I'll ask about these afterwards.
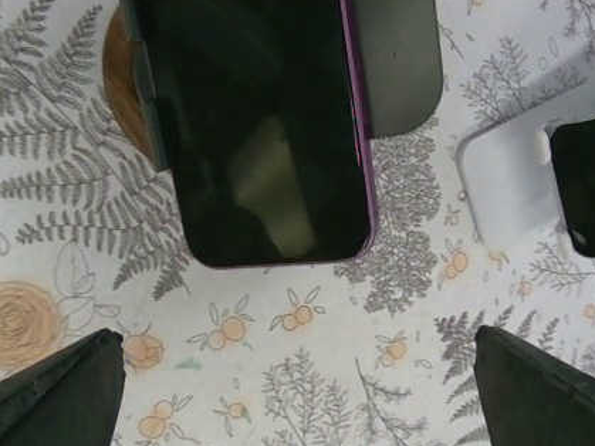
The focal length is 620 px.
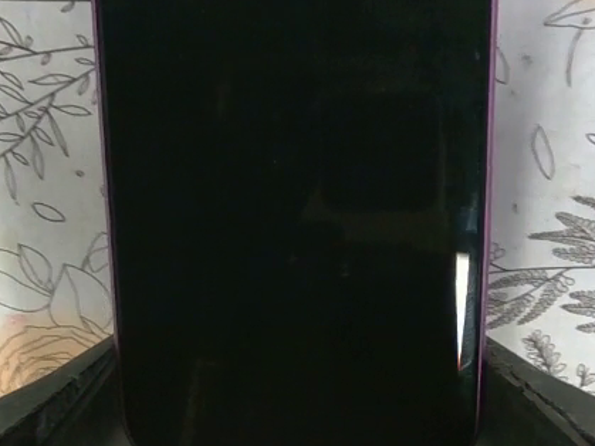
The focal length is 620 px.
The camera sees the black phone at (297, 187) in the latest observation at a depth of 104 millimetres.
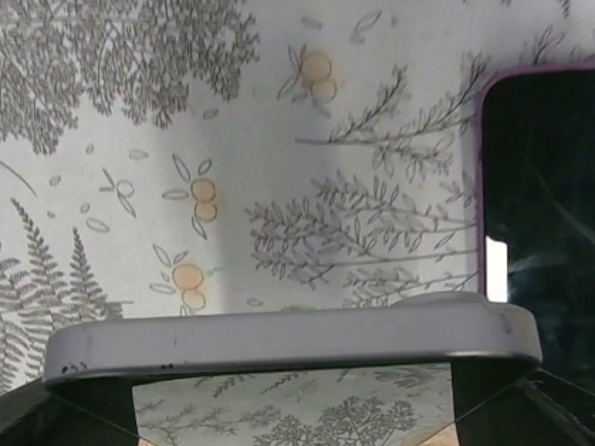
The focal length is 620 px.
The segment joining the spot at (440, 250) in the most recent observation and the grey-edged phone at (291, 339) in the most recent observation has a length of 147 millimetres.
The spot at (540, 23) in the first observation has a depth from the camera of 340 millimetres.
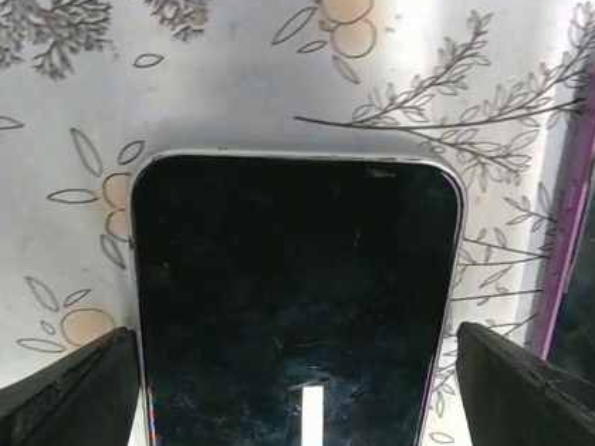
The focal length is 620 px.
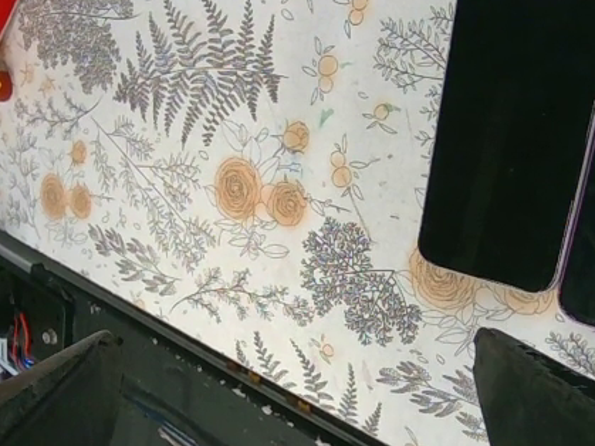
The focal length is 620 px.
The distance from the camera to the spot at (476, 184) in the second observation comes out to 104 millimetres.
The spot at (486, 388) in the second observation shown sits 113 millimetres from the camera.
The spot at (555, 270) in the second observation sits 153 millimetres from the camera.
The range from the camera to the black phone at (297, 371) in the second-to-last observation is 145 millimetres.
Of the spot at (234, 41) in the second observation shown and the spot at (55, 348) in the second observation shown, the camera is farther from the spot at (55, 348) in the second observation shown.
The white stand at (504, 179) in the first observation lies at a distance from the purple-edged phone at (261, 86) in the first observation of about 190 millimetres.
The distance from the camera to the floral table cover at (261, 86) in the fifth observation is 372 millimetres.
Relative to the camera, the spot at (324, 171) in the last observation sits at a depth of 350 millimetres.
